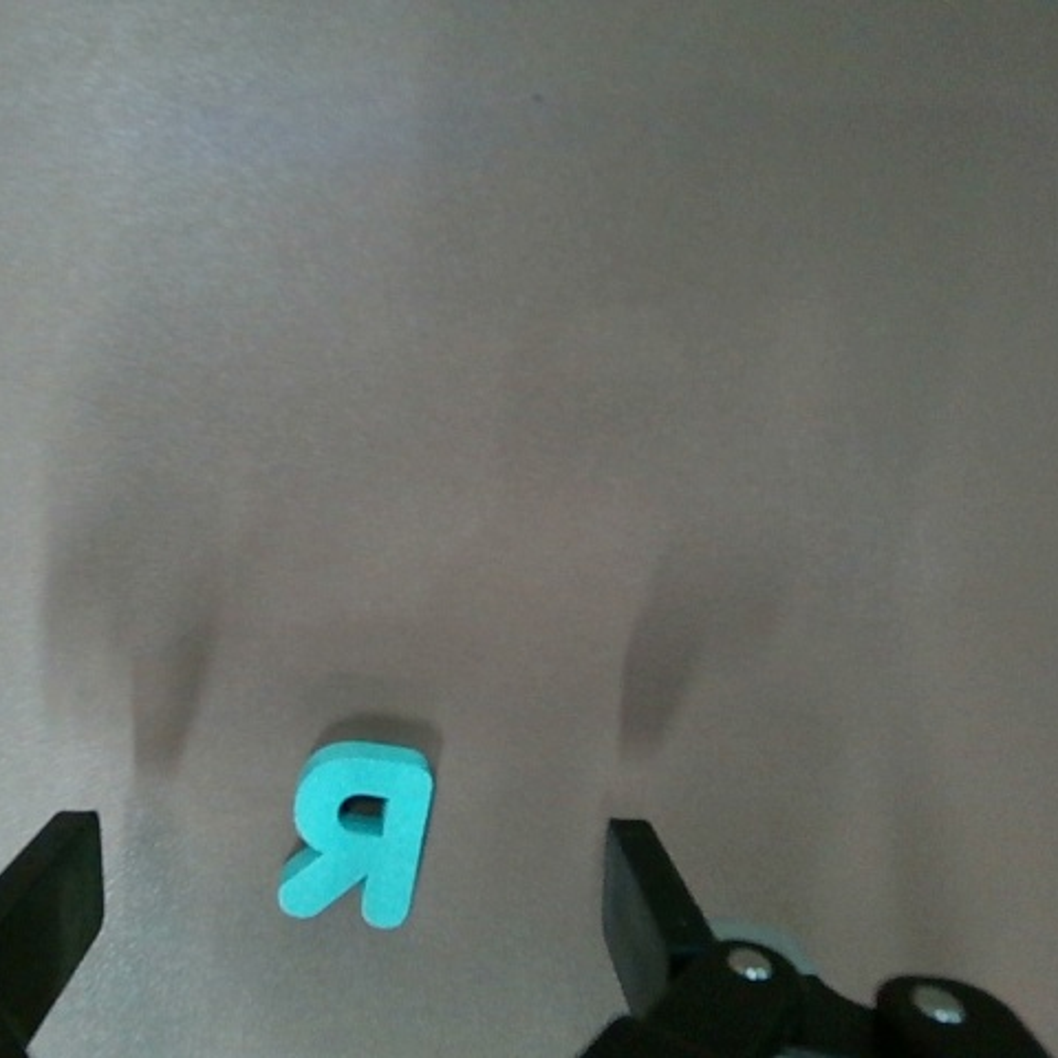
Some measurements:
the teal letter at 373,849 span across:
2.4 cm
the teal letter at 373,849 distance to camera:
16.0 cm
